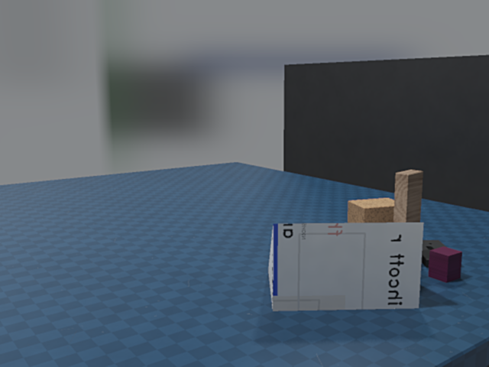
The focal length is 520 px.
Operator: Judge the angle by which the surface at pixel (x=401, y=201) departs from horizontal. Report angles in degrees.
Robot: 90 deg
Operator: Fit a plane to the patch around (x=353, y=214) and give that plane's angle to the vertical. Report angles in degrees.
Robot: 0 deg
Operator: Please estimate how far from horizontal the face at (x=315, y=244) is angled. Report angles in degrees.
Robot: 90 deg
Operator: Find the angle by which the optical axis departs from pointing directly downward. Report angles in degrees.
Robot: 80 deg
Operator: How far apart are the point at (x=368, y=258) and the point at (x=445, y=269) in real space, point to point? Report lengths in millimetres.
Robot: 138 mm
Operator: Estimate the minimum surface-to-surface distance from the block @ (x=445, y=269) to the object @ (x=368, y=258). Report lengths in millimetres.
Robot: 42 mm
